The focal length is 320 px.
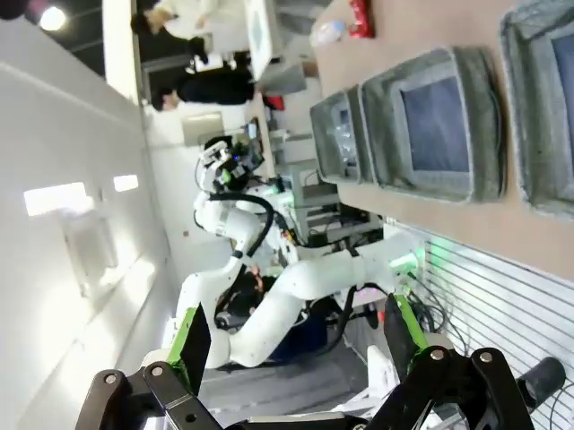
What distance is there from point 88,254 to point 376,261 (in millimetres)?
2801

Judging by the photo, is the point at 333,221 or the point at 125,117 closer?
the point at 333,221

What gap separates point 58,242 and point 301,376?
3413 mm

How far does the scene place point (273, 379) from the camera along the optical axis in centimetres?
415.3

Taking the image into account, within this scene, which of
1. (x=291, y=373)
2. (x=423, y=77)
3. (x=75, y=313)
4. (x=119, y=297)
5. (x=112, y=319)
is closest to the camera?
(x=423, y=77)

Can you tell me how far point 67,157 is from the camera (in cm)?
267.5

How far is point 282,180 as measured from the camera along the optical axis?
8.454ft

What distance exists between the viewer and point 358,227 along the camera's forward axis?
106.29 inches

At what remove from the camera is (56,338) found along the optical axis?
6.057 feet

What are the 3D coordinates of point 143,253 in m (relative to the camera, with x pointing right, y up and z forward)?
(-2.001, -0.453, 4.310)

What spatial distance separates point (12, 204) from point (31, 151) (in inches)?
23.27

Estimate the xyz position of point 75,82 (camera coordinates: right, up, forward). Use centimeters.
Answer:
(-241.6, 160.2, 299.3)

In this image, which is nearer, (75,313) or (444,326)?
(444,326)

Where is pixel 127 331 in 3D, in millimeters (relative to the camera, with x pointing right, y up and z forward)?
(-1686, -1179, 3099)

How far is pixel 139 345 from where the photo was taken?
331.4cm

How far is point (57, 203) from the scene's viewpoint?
235.1 cm

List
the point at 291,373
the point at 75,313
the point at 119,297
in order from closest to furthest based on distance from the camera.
the point at 75,313 < the point at 119,297 < the point at 291,373

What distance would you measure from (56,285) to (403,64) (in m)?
2.631

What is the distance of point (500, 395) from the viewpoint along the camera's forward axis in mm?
69

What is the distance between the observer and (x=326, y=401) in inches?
143.56

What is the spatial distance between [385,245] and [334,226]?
1.772 meters

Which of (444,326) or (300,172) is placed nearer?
(444,326)

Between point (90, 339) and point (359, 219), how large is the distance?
2.531m
